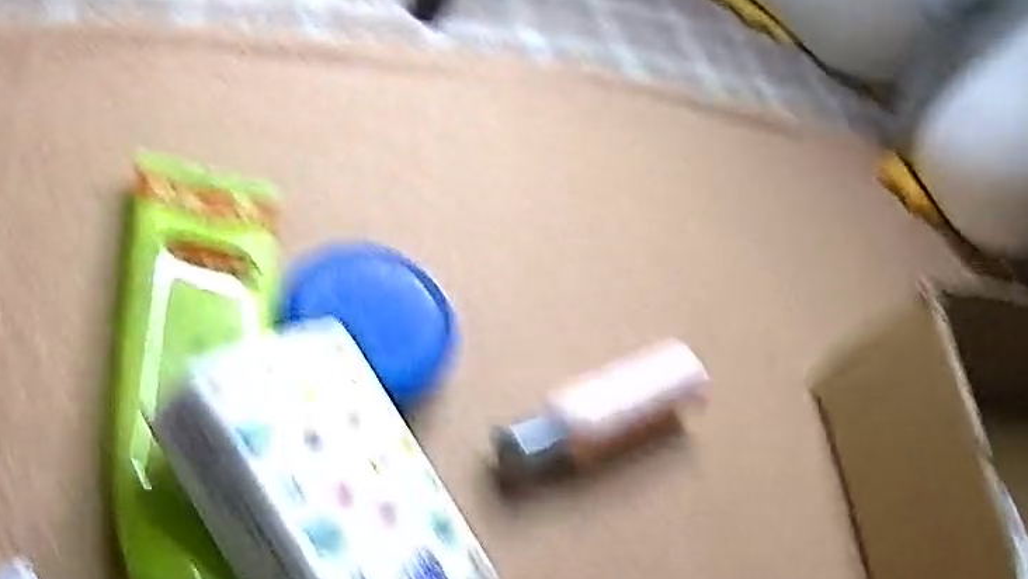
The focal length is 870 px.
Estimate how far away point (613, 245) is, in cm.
30.4
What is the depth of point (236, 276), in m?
0.229
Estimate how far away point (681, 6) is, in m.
0.419
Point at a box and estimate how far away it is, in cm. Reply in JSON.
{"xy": [1024, 385], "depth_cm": 34.0}
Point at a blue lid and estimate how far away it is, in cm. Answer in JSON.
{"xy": [377, 291], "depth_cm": 24.1}
